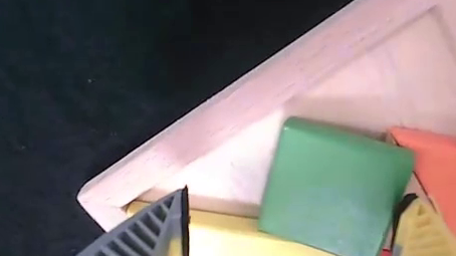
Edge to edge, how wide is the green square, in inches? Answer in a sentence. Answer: I'd put it at 1.5 inches.
